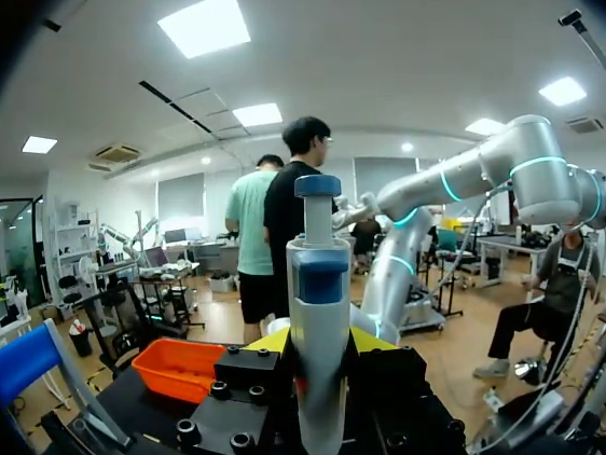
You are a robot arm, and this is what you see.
| point (180, 303) depth (from camera) | 246 cm |
| camera-to-point (466, 389) distance | 93 cm |
| point (386, 136) z distance from camera | 367 cm |
| depth to point (214, 336) | 206 cm |
| which farther point (490, 335) or point (216, 153) | point (216, 153) |
